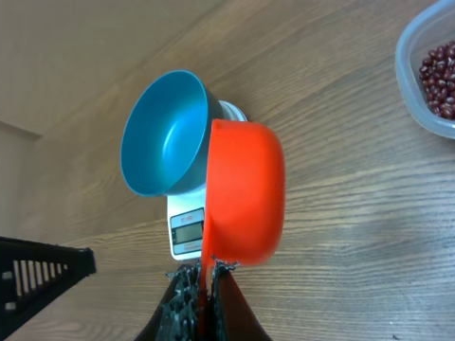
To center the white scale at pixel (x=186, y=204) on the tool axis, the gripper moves 3.8 cm left and 15.4 cm down.
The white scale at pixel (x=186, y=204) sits 34.2 cm from the gripper's fingertips.
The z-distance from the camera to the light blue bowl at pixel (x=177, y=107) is 45.5 cm.
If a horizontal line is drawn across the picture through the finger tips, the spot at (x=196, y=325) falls below it.
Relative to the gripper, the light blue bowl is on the left.
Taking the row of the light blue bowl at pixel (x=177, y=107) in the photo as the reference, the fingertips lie below it.
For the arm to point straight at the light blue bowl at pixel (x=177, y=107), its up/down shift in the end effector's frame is 3.5 cm down.
